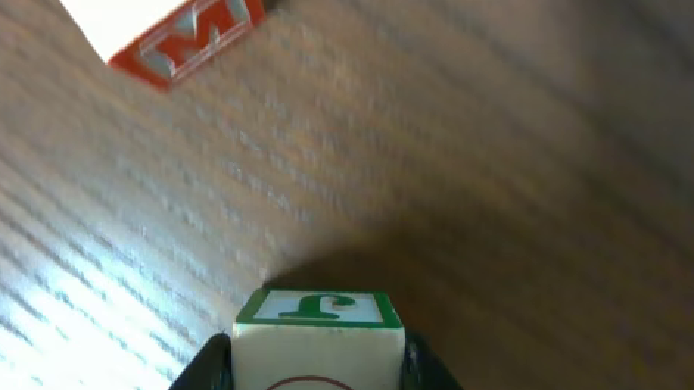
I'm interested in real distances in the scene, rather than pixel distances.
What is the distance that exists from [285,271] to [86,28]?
65 millimetres

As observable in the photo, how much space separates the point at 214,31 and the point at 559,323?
102 mm

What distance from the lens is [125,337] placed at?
0.11m

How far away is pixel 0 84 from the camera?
0.11m

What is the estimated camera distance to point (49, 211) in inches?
4.37

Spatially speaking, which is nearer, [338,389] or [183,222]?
[338,389]

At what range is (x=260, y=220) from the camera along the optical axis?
0.369 ft

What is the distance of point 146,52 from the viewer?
0.289ft

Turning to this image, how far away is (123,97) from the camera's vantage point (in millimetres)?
111

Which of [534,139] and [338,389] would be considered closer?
[338,389]

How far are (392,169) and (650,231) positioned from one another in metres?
0.06

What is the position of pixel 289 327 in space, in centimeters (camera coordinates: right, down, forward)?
(-1.0, 2.2, 8.0)

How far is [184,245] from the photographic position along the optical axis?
112 mm

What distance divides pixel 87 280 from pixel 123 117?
0.134ft

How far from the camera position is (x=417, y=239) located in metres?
0.11

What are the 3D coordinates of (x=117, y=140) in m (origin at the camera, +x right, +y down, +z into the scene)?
(-0.055, -0.013, 0.111)

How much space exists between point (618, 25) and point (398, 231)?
69mm

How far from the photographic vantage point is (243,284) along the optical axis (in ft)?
0.37

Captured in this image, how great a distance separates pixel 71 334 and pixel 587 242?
0.12 m

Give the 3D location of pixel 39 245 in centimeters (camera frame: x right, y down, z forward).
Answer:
(-7.6, 1.2, 11.1)

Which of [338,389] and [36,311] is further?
[36,311]
